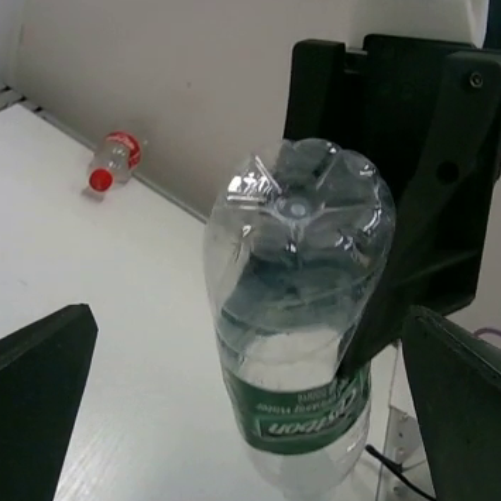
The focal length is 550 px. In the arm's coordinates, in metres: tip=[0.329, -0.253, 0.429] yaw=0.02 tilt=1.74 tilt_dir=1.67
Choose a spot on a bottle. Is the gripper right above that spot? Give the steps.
Bottle: at (299, 227)
Going straight down, the gripper lands: below the image
Offset right in the image ≈ 0.009 m
Offset up in the image ≈ 0.022 m
Image right, in the arm's axes = (cos(yaw), sin(yaw)) = (cos(0.02), sin(0.02)) = (1.000, 0.020)
Image up, in the arm's axes = (-sin(yaw), cos(yaw)) = (-0.020, 1.000)
Move = offset right × image right + offset up × image up = 0.009 × (1.000, 0.020) + 0.022 × (-0.020, 1.000) = (0.009, 0.022) m
Goal = tip + move = (0.329, -0.253) + (0.009, 0.022) = (0.338, -0.231) m
Length of the move = √(0.009² + 0.022²) = 0.024 m
Lined up (within 0.02 m)? 0.024 ≥ 0.02, so no
